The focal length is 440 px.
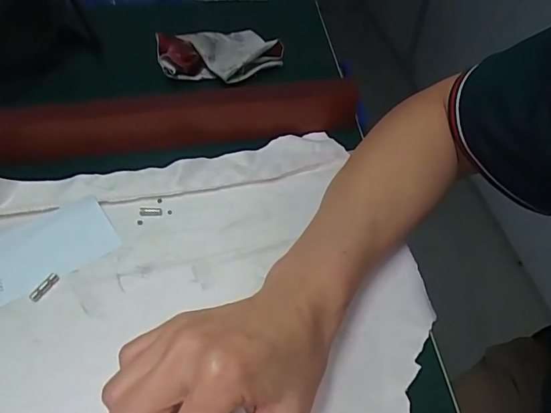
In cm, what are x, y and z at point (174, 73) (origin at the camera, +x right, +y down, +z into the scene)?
(-10.0, -13.2, 43.2)

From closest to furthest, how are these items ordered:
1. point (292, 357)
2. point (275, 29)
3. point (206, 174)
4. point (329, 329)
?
point (292, 357)
point (329, 329)
point (206, 174)
point (275, 29)

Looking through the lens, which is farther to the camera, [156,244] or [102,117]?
[102,117]

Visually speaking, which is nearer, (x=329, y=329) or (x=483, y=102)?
(x=329, y=329)

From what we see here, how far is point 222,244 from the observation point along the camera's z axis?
0.305 meters

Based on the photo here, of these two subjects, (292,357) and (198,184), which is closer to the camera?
(292,357)

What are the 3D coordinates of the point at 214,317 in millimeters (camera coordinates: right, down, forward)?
(-29, 53, 210)

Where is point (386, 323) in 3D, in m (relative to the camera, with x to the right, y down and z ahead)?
(0.068, 0.071, 0.266)

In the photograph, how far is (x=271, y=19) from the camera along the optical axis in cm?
84.6

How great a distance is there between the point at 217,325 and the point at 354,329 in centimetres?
9.8

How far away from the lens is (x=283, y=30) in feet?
2.710

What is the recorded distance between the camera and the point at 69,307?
272 mm

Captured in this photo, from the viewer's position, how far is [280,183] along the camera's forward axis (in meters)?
0.346

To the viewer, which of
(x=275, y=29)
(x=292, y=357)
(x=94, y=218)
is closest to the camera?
(x=292, y=357)

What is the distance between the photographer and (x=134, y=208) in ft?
1.069

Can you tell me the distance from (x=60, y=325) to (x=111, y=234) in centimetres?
7.0

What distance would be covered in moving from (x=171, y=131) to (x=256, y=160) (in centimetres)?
7.8

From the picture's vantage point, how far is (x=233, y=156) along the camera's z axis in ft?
1.204

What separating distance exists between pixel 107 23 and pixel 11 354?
0.352 metres

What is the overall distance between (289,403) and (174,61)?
1.115 feet

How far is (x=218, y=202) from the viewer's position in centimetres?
33.5

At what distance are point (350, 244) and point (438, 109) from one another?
0.137 meters

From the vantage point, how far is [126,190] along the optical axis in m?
0.339
